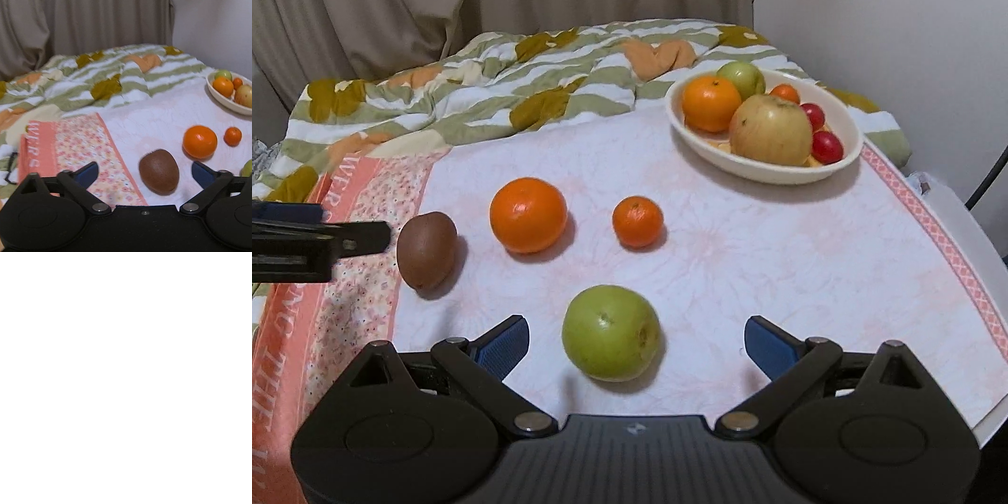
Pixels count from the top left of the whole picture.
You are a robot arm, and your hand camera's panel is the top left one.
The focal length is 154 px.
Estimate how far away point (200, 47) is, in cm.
107.2
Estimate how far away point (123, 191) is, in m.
0.21
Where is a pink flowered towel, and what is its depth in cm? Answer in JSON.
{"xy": [79, 141], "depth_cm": 26.8}
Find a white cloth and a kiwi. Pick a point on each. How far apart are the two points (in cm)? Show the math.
White cloth: pixel (155, 116), depth ≈ 31.7 cm
Kiwi: pixel (158, 172), depth ≈ 19.4 cm
Gap in the image plane ≈ 8.1 cm
Depth gap = 31.7 − 19.4 = 12.3 cm
Straight-line distance = √(gap in the image plane² + depth gap²) = √(8.1² + 12.3²) = 14.7 cm
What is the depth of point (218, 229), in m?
0.04
